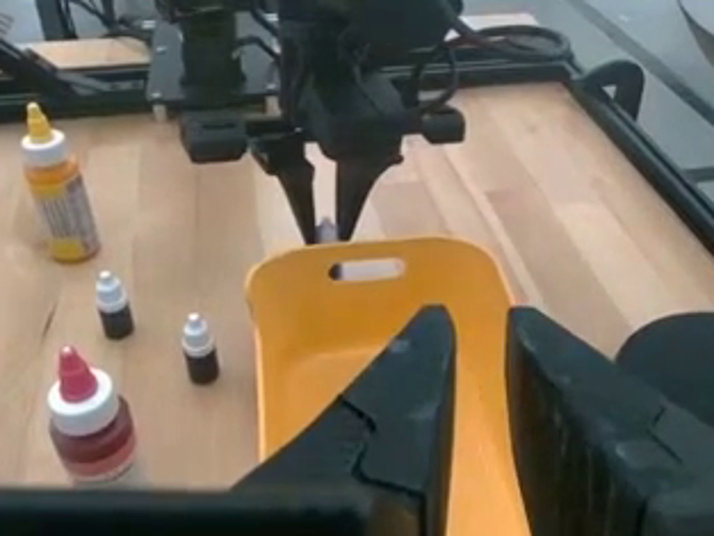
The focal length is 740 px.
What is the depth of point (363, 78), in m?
0.426
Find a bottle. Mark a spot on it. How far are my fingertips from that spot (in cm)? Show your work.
Where the fingertips would meet: pixel (474, 356), depth ≈ 10.9 cm
Bottle: pixel (53, 174), depth ≈ 49.6 cm
Forward = object depth - fingertip depth = 49.6 - 10.9 = 38.7 cm
Right of the fingertips ≈ -24.6 cm
Down from the fingertips ≈ -5.6 cm
Total distance = √(forward² + right² + down²) = √(38.7² + (-24.6)² + (-5.6)²) = 46.2 cm
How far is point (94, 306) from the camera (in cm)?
50.1
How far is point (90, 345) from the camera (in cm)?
47.2
